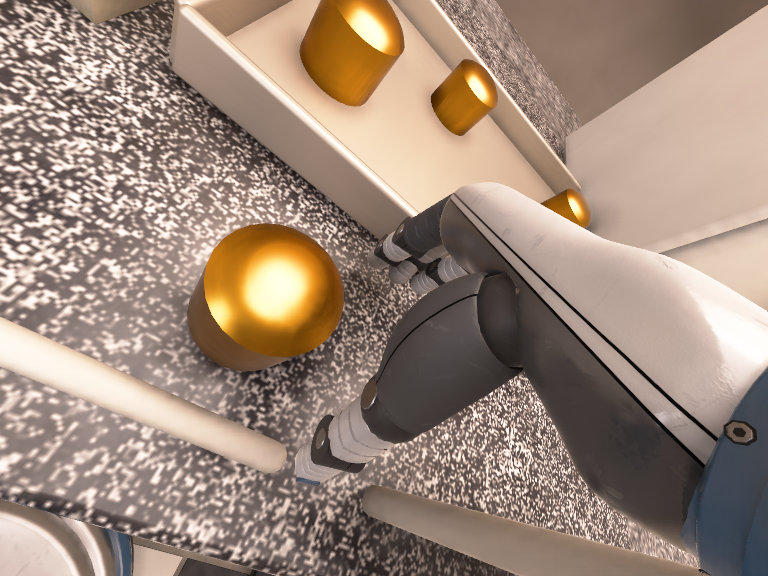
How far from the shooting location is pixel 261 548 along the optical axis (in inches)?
7.52

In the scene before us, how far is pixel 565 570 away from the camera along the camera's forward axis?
0.125 m

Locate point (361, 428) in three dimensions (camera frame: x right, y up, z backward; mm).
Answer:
(-10, -61, -140)

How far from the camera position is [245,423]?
20.7 centimetres

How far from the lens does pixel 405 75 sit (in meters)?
0.442

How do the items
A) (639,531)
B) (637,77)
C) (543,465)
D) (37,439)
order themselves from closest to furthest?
(37,439), (543,465), (639,531), (637,77)

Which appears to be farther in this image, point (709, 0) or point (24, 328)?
point (709, 0)

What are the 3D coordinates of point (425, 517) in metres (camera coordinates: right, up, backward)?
(0.024, -0.134, -0.186)

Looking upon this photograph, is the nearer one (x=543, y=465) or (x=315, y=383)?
(x=315, y=383)

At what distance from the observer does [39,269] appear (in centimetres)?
17.2

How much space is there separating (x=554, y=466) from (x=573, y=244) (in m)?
0.403

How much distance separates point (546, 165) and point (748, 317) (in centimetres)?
64.2

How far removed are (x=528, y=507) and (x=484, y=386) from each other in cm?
32.6

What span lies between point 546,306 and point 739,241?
50.3cm

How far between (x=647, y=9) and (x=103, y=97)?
1.833 metres

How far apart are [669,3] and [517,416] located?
173.4 centimetres

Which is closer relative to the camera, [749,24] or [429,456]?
[429,456]

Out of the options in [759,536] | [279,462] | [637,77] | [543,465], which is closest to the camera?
[759,536]

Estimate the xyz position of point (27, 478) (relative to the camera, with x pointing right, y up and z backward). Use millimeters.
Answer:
(-164, -88, -147)

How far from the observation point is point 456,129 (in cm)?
46.5

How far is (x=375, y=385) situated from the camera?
0.441ft

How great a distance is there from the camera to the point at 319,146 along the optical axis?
0.853 feet

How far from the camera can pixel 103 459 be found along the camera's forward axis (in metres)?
0.164
